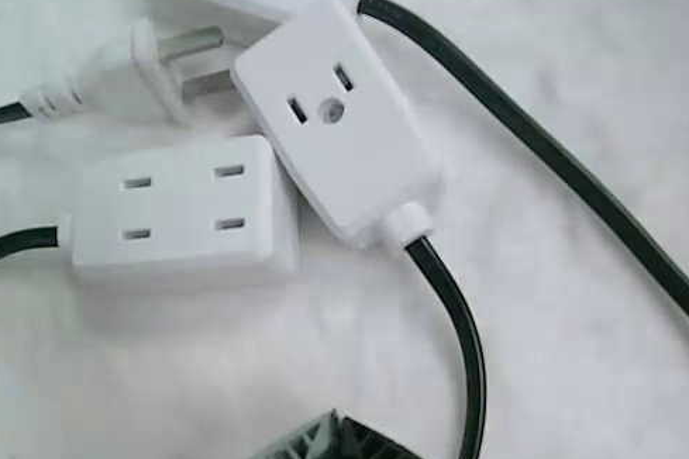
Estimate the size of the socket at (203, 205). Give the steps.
Real size ≈ 5.0 cm
Opposite edges: (72, 210), (295, 203)
Size in the image = √((295 − 72)² + (210 − 203)²) = 223 px
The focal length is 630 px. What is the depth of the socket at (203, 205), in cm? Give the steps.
Depth = focal length × real size / size in the image = 630 × 5.0 / 223 = 14.1 cm
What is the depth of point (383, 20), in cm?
15.9
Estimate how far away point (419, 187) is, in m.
0.132
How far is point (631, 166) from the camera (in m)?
0.143
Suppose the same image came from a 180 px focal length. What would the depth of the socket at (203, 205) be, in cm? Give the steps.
Depth = focal length × real size / size in the image = 180 × 5.0 / 223 = 4.0 cm
